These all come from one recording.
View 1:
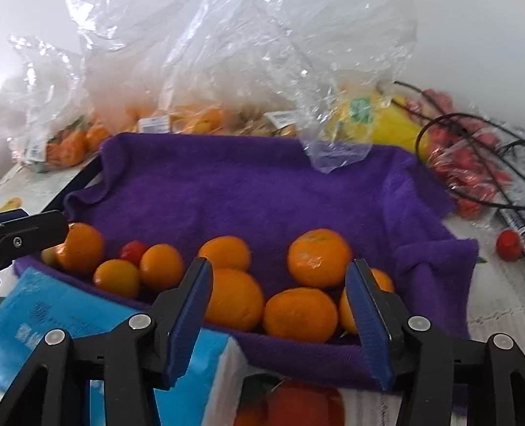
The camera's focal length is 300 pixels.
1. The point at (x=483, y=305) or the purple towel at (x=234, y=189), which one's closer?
the point at (x=483, y=305)
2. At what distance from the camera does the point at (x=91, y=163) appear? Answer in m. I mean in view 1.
0.296 m
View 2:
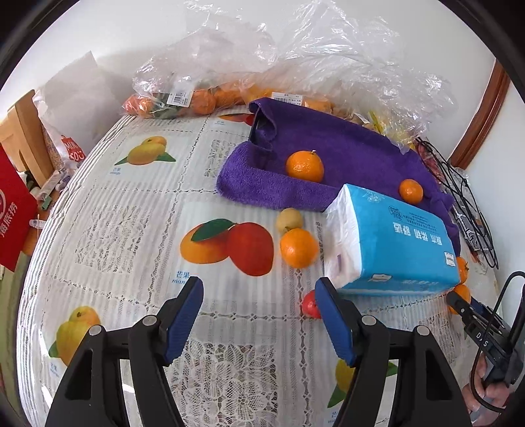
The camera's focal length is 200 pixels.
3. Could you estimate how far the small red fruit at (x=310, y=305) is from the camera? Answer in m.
0.139 m
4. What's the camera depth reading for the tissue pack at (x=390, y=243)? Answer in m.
0.129 m
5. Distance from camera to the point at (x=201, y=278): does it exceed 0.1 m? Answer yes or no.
yes
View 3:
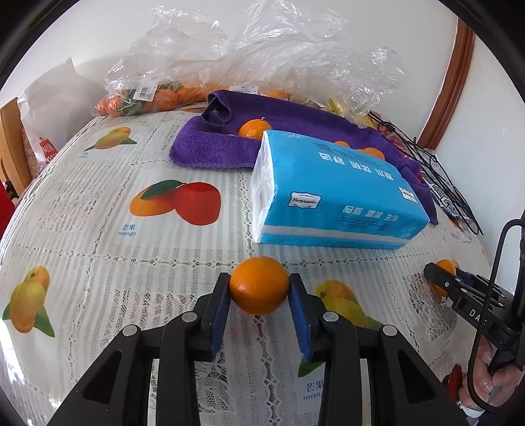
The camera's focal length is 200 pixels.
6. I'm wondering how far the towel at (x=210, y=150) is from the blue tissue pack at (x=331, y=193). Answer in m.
0.126 m
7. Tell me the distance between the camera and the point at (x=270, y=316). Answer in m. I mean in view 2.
0.146 m
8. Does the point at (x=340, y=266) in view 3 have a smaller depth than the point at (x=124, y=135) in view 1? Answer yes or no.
yes
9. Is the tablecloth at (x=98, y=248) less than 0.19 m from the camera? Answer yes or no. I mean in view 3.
yes
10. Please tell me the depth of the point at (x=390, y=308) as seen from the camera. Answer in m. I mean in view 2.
0.161 m
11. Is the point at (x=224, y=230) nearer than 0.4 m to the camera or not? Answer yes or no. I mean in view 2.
yes
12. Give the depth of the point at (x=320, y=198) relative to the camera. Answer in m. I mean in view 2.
0.188 m
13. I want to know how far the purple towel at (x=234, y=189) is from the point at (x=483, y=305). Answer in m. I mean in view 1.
0.243 m
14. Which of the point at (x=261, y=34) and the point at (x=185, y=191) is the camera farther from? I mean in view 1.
the point at (x=185, y=191)
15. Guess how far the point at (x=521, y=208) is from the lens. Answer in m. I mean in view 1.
0.189 m
